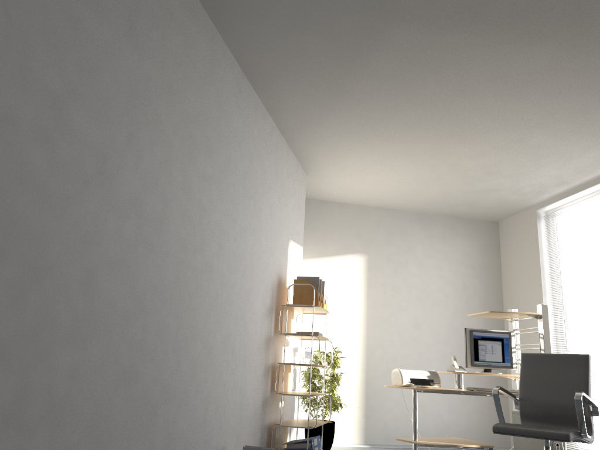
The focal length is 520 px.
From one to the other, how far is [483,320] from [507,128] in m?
3.17

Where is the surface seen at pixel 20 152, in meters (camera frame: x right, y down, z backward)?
(-0.96, -0.25, -1.79)

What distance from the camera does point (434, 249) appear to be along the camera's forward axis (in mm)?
7004

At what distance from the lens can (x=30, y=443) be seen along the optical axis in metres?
1.81

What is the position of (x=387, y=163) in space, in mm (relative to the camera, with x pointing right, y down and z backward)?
(927, -652, -5533)

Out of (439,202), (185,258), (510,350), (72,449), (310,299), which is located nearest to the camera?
(72,449)

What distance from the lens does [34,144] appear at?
185cm

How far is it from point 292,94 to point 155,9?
1.70m

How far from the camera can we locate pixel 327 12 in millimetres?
3257

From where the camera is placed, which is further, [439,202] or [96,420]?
[439,202]

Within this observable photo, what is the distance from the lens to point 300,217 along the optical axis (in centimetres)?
567

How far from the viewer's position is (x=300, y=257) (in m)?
5.64

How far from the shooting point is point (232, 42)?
3.61m

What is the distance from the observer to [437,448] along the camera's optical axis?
6298mm

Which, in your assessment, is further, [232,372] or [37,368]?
[232,372]

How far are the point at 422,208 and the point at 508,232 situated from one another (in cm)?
127

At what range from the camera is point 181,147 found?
2.96m

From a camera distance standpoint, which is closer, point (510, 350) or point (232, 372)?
point (232, 372)

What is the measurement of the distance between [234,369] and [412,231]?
156 inches

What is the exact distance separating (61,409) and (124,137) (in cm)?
119

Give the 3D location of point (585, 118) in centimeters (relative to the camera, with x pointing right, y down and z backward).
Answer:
(240, -90, -437)

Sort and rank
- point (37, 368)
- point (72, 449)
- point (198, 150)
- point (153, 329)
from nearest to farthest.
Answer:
1. point (37, 368)
2. point (72, 449)
3. point (153, 329)
4. point (198, 150)

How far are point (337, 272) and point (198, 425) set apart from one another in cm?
371
